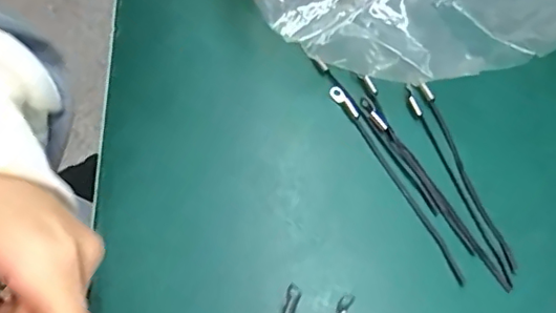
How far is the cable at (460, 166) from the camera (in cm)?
31.4
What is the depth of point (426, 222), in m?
0.31
